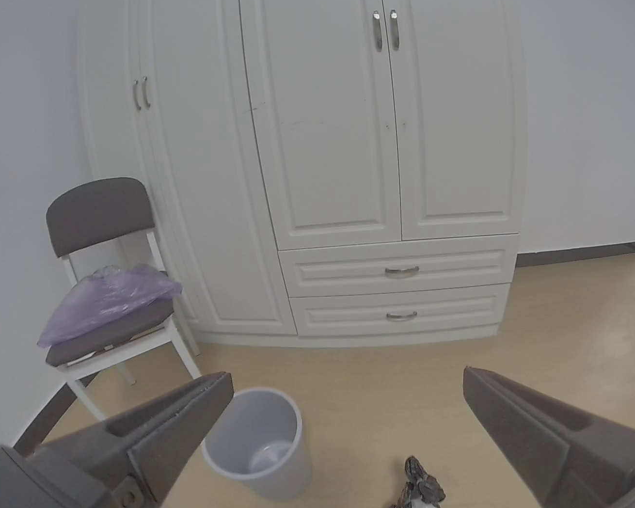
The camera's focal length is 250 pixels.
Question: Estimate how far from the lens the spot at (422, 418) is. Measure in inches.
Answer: 24.8 in

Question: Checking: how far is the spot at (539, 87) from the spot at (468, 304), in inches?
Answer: 46.7 in

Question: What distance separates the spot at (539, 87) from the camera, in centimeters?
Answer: 82.9 cm

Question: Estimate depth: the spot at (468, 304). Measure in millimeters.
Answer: 786 mm

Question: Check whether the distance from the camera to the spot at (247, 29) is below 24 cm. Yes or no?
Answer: No

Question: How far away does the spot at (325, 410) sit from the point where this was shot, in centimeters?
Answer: 72.7 cm

